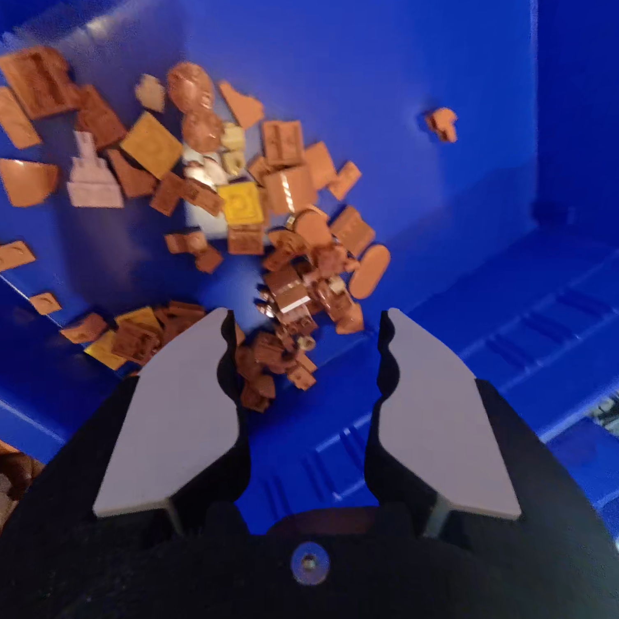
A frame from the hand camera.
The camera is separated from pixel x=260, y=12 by 129 millimetres.
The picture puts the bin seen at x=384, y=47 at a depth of 148 millimetres.
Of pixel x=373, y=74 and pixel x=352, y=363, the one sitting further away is pixel x=352, y=363.
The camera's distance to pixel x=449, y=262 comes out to 210 millimetres.
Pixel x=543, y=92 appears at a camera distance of 179 millimetres.
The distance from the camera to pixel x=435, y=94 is 164 millimetres.
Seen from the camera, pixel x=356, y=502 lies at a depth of 143 millimetres.
